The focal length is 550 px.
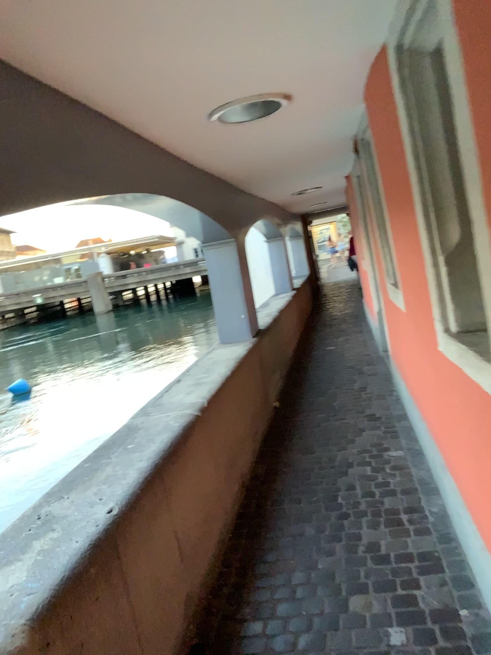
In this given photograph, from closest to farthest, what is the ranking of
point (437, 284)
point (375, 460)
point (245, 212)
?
point (437, 284) → point (375, 460) → point (245, 212)

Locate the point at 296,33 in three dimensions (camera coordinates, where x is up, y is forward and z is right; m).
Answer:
(0.92, 1.75, 0.17)

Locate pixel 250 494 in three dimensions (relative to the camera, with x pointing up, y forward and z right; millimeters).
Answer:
(-1000, 3146, 36)

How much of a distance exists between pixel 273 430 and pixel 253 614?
2.04 m

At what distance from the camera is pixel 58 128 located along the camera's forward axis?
174 centimetres

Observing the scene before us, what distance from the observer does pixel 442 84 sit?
1.74 m

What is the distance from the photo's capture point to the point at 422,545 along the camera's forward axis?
2352mm

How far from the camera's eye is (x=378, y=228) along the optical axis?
169 inches

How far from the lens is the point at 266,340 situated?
4.78 metres

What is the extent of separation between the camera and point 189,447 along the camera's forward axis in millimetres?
2418

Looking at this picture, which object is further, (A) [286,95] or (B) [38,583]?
(A) [286,95]

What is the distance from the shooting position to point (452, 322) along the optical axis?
1932 mm

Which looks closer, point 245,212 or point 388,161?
point 388,161

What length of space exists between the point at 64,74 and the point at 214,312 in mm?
3097

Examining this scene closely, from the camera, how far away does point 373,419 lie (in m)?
3.99

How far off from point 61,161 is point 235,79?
74cm

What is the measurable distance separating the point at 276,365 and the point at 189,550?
282 centimetres

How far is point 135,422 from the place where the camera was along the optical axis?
8.64 feet

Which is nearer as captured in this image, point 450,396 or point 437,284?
point 437,284

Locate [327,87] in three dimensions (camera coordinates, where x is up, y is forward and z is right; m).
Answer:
(1.01, 2.37, 0.36)

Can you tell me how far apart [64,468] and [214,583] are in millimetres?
834

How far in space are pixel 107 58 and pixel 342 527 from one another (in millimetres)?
2206

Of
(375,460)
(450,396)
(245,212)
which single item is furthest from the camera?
(245,212)
